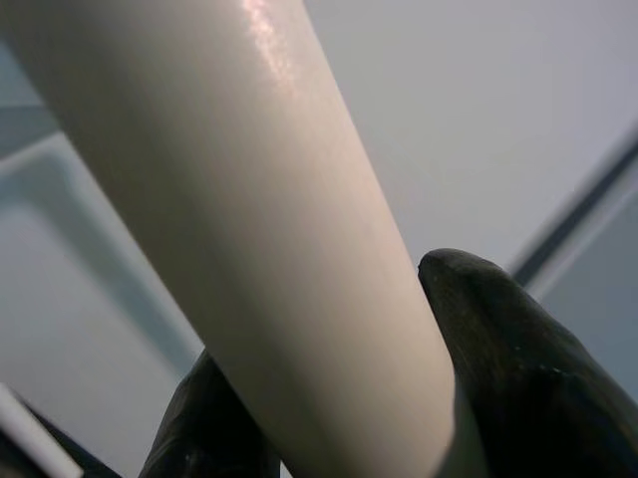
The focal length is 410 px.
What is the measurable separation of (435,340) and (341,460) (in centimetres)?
2.2

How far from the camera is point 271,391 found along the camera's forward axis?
0.187 ft

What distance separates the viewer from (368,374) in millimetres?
55

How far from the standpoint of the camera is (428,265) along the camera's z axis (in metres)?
0.088

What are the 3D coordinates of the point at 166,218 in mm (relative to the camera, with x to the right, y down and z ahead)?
(-21, -2, 54)

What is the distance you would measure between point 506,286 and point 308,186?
0.041 metres

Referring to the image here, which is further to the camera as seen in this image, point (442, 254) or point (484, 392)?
point (442, 254)

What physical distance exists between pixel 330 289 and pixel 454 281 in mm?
32

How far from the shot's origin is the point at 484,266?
7.7cm

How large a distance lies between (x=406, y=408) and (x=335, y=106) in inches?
1.75

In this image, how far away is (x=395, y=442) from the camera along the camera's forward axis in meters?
0.057

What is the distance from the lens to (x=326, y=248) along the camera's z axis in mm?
54

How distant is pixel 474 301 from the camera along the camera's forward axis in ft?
0.223

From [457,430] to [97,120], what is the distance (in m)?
0.067

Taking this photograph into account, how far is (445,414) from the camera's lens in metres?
0.060

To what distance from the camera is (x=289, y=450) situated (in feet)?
0.200

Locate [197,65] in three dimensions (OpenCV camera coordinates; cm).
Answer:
(-1.5, -2.1, 4.9)

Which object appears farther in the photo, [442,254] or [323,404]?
[442,254]

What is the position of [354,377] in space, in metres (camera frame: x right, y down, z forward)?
(0.005, 0.020, 0.055)

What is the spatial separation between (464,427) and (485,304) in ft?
0.064
